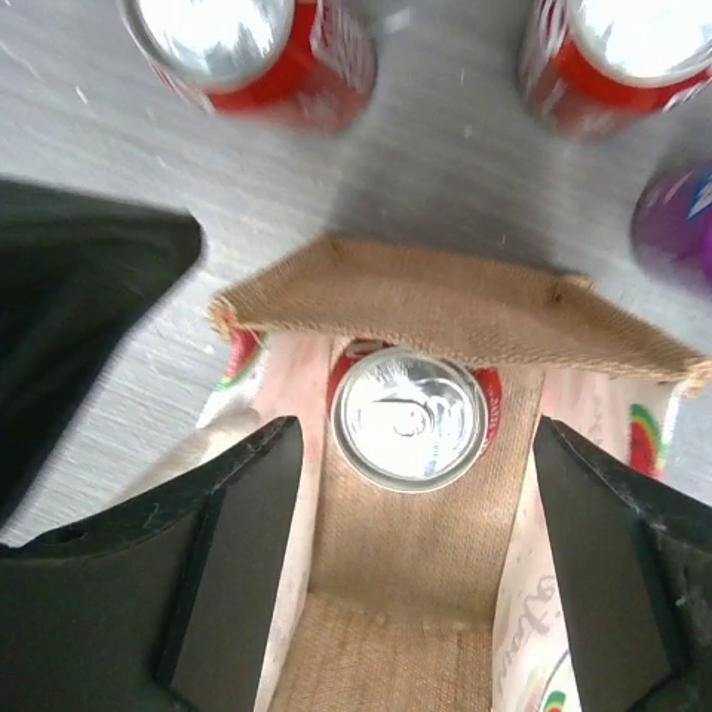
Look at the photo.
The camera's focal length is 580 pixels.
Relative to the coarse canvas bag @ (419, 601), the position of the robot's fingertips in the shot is higher.
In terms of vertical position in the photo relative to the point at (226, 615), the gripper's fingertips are further up.
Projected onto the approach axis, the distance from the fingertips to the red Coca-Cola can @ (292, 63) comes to 10.5 cm.
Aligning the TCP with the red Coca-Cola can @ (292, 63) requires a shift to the left.
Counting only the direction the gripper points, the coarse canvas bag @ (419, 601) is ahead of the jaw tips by 3.0 cm.
